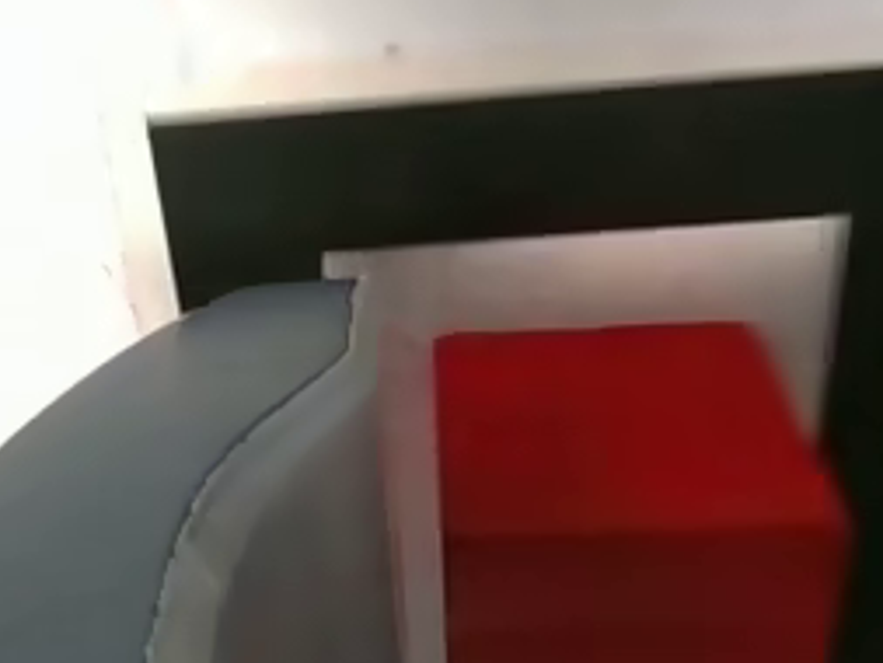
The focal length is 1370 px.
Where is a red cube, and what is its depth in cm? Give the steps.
Position in the image: (643, 532)
Edges: (447, 568), (847, 549)
Apparent size = √((847 - 447)² + (568 - 549)²) = 400 px
Actual size ≈ 4.0 cm
Distance from the camera = focal length × actual size / apparent size = 1370 × 4.0 / 400 = 13.7 cm
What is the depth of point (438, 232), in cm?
16.0
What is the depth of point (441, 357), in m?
0.16
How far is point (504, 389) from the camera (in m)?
0.16
